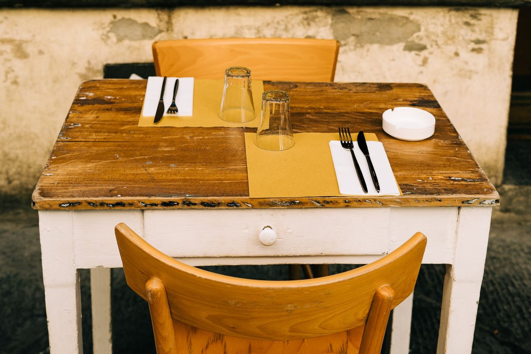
How far back from the lens is the black handled fork at pixel <350, 147>?
About 189 cm
Is the breadth of the white paper napkin at pixel <351, 174> smaller than 20 cm? Yes or no?
Yes
How far would I have to move to get from the mustard yellow paper placemat at pixel <295, 168> to the black handled fork at pixel <350, 147> in a straight line?
About 15 cm
What does the clear glass tumbler at pixel <275, 122> measure lengthwise?
About 12 cm
need distance the black handled knife at pixel <369, 162> to the clear glass tumbler at pixel <275, 122>
About 21 cm
